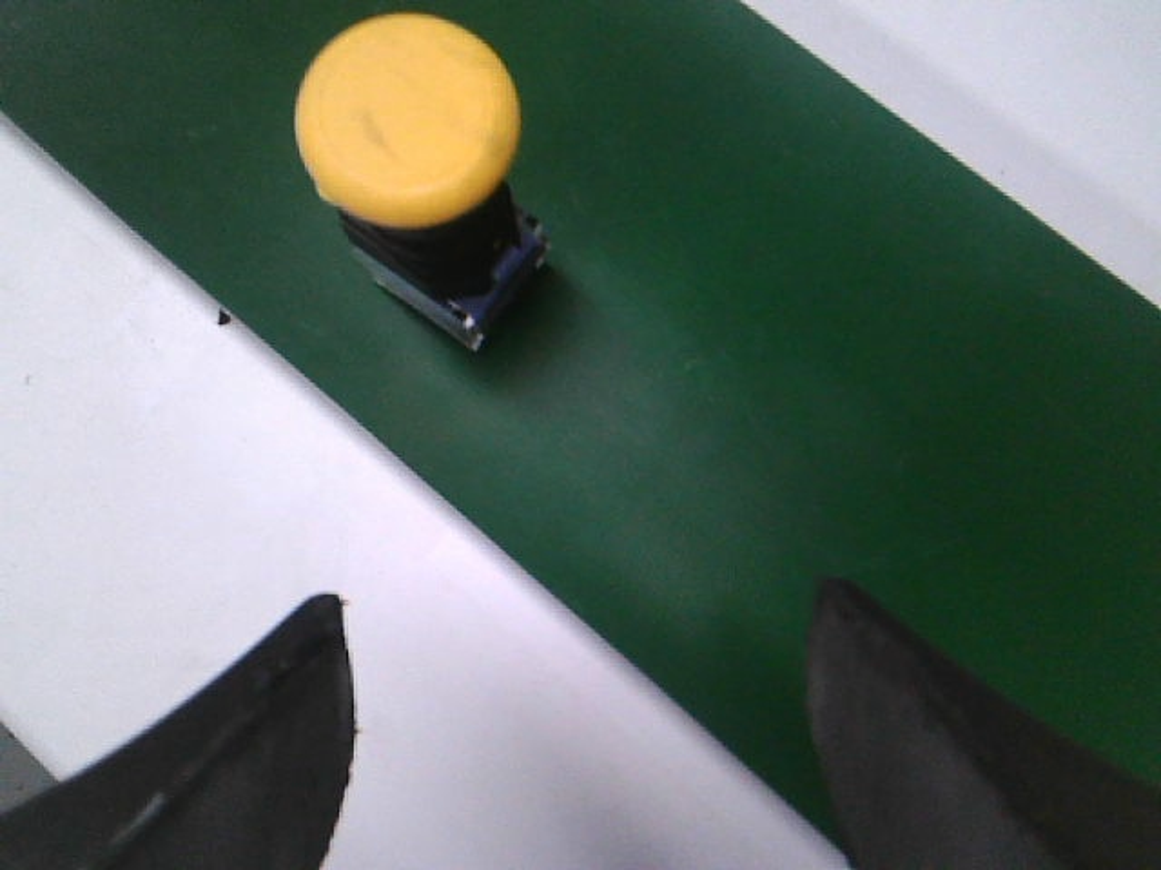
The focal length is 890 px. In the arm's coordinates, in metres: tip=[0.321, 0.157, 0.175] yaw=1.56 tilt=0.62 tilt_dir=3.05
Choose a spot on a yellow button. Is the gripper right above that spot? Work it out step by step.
Yellow button: at (409, 104)
Where the gripper would land: (564, 657)
Gap right in the image ≈ -0.024 m
Gap up in the image ≈ 0.068 m
Image right, in the arm's axes = (cos(yaw), sin(yaw)) = (cos(1.56), sin(1.56)) = (0.011, 1.000)
Image up, in the arm's axes = (-sin(yaw), cos(yaw)) = (-1.000, 0.011)
Move = gap right × image right + gap up × image up = -0.024 × (0.011, 1.000) + 0.068 × (-1.000, 0.011) = (-0.068, -0.023) m
Target = tip + move = (0.321, 0.157) + (-0.068, -0.023) = (0.253, 0.134) m
Distance to move = √((-0.068)² + (-0.023)²) = 0.072 m
Lined up (within 0.02 m)? 0.072 ≥ 0.02, so no
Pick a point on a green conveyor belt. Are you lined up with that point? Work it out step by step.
Green conveyor belt: at (800, 357)
Where the gripper would land: (564, 657)
Gap right in the image ≈ 0.057 m
Gap up in the image ≈ 0.070 m
Image right, in the arm's axes = (cos(yaw), sin(yaw)) = (cos(1.56), sin(1.56)) = (0.011, 1.000)
Image up, in the arm's axes = (-sin(yaw), cos(yaw)) = (-1.000, 0.011)
Move = gap right × image right + gap up × image up = 0.057 × (0.011, 1.000) + 0.070 × (-1.000, 0.011) = (-0.069, 0.058) m
Target = tip + move = (0.321, 0.157) + (-0.069, 0.058) = (0.252, 0.215) m
Distance to move = √((-0.069)² + 0.058²) = 0.090 m
Lined up (within 0.02 m)? 0.090 ≥ 0.02, so no
